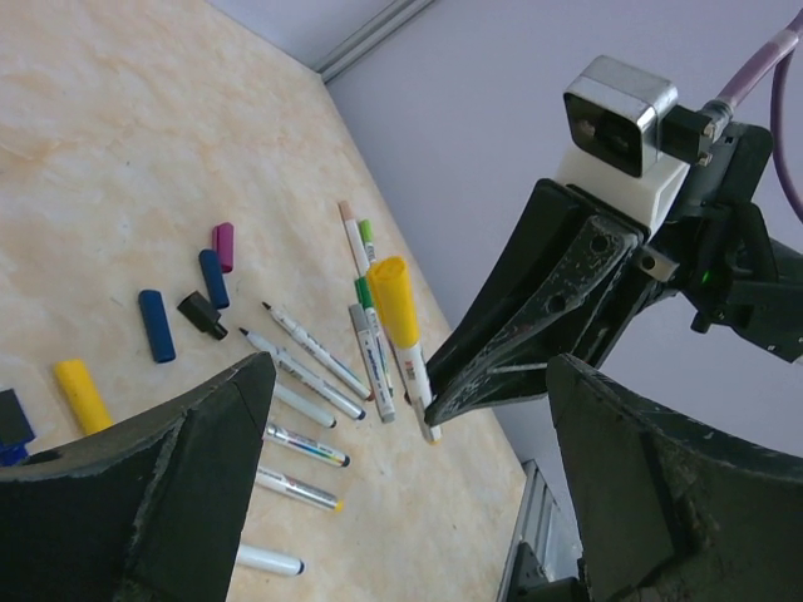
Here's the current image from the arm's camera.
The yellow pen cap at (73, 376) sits 7 in from the gripper's fingertips.
